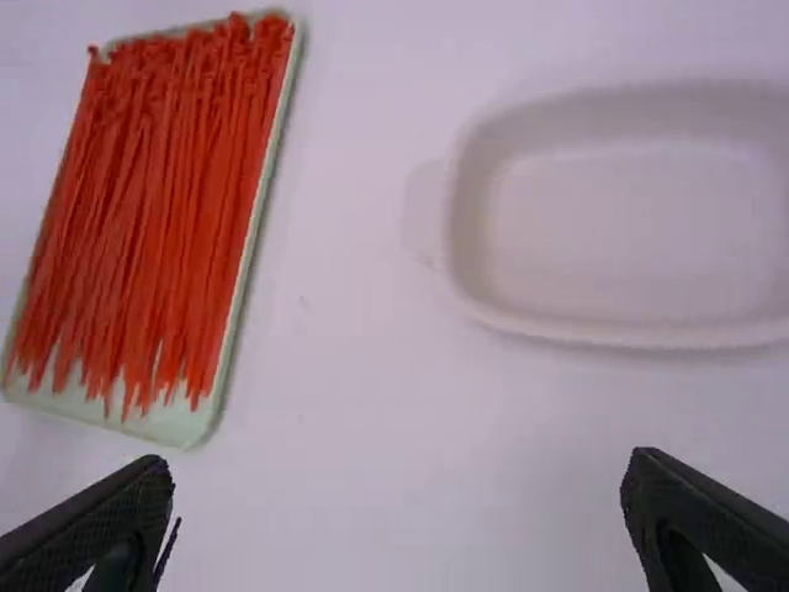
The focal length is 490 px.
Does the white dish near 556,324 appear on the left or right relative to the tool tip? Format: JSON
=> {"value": "right"}
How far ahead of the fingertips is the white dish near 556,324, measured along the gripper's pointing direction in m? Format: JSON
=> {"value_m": 0.145}
